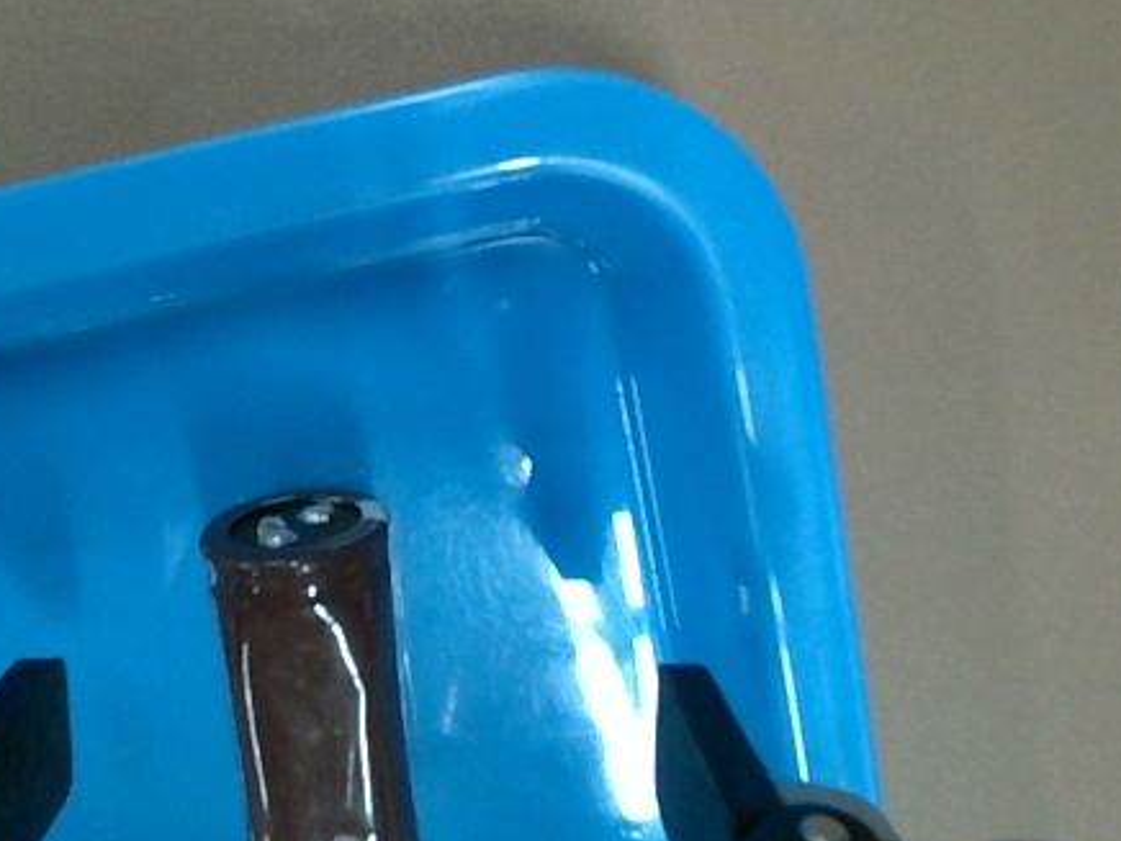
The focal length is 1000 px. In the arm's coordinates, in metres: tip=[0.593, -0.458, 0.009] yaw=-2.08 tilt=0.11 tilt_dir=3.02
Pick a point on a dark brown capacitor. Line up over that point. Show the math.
Dark brown capacitor: pixel (314, 729)
Going straight down, the gripper lands at: (362, 717)
Offset right in the image ≈ -0.007 m
Offset up in the image ≈ 0.006 m
Image right, in the arm's axes = (cos(yaw), sin(yaw)) = (cos(-2.08), sin(-2.08)) = (-0.487, -0.873)
Image up, in the arm's axes = (-sin(yaw), cos(yaw)) = (0.873, -0.487)
Move = offset right * image right + offset up * image up = -0.007 * (-0.487, -0.873) + 0.006 * (0.873, -0.487) = (0.009, 0.003) m
Target = tip + move = (0.593, -0.458) + (0.009, 0.003) = (0.602, -0.455) m
Length of the move = sqrt(0.009^2 + 0.003^2) = 0.009 m
Lined up before the move (within 0.02 m)? 0.009 < 0.02, so yes
